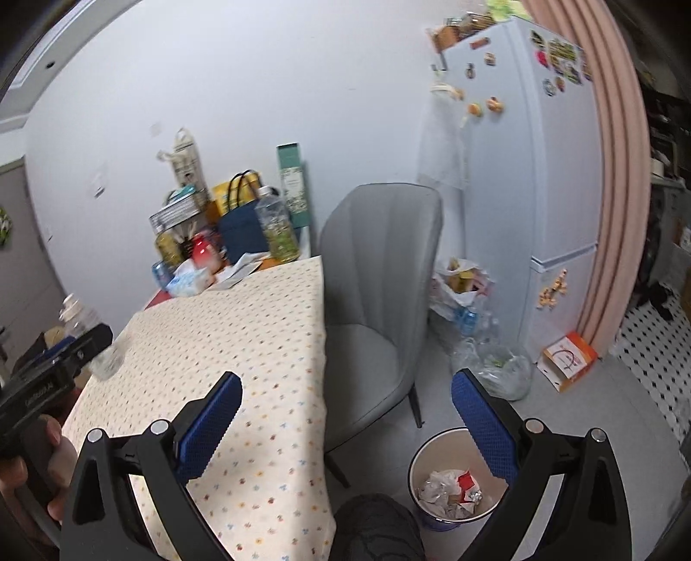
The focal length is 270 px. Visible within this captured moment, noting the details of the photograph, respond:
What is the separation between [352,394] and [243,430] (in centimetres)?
41.8

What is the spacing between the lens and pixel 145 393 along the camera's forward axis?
39.4 centimetres

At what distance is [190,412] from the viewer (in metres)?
0.074

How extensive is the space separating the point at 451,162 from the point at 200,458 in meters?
1.268

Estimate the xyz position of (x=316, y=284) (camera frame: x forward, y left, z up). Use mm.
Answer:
(633, 69, 28)

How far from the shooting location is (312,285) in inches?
24.34

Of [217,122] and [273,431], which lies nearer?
[273,431]

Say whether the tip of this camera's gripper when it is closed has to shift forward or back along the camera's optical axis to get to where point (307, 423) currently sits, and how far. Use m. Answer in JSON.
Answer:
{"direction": "forward", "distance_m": 0.186}

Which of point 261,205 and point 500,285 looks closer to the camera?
point 261,205

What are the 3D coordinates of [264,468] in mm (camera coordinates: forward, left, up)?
(256, 96, -204)

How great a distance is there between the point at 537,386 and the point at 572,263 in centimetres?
57.0

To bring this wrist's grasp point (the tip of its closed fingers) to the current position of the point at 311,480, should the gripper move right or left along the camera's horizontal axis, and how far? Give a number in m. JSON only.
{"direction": "left", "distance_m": 0.041}

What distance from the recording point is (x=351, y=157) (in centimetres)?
102.4

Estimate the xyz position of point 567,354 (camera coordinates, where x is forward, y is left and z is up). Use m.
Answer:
(0.892, -1.031, -0.271)

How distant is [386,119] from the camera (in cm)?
94.8

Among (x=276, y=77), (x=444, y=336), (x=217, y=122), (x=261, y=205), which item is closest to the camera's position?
(x=261, y=205)

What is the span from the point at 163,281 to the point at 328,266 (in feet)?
2.064

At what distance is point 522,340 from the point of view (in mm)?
941

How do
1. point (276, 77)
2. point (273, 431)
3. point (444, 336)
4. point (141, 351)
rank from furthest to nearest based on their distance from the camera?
1. point (444, 336)
2. point (276, 77)
3. point (141, 351)
4. point (273, 431)

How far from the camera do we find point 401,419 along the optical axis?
102.9 centimetres

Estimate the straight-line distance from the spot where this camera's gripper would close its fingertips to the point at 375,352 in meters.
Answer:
0.694

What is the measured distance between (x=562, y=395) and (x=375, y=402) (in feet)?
3.074

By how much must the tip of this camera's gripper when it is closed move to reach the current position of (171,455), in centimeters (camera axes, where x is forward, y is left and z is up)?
(-7.3, 5.3, -1.1)

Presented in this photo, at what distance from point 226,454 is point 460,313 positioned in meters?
1.028

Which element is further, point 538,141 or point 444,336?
point 444,336

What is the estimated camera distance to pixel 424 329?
0.601 m

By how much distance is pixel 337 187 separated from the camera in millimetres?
1086
